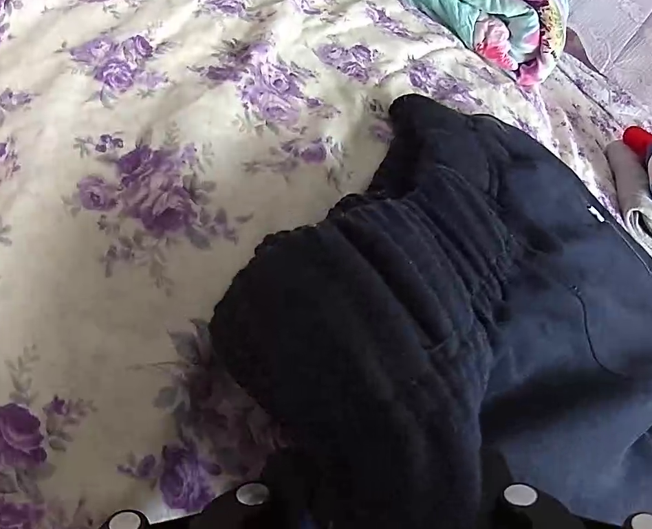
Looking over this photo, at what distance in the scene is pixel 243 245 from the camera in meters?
0.140

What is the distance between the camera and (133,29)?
0.559 feet

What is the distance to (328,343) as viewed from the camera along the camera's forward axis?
0.107m

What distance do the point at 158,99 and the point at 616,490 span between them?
27.7 cm

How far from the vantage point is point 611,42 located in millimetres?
613

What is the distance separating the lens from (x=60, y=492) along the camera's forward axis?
2.94 inches

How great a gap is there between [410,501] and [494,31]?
0.442 meters

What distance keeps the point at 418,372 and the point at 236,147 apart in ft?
0.370

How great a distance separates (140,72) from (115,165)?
58 millimetres

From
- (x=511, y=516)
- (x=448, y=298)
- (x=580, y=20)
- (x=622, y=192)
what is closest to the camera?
(x=511, y=516)

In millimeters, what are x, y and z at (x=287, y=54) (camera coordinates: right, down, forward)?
(-25, -121, 222)

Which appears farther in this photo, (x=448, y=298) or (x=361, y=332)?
(x=448, y=298)

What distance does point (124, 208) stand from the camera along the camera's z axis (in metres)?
0.124

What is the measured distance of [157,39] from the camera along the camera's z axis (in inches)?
6.94

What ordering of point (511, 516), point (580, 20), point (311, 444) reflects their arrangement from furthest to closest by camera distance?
point (580, 20) → point (311, 444) → point (511, 516)

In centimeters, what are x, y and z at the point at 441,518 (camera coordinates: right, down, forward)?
(2.5, 5.6, 7.9)

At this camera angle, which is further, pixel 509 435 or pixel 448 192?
pixel 448 192

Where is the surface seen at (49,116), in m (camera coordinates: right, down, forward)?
(-0.103, -0.056, 0.124)

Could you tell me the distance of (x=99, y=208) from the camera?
0.390 ft

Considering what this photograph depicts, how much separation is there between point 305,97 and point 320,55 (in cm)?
5.4

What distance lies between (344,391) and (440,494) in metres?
0.034

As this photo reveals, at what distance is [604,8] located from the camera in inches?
22.64

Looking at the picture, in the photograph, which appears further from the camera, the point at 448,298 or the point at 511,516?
the point at 448,298
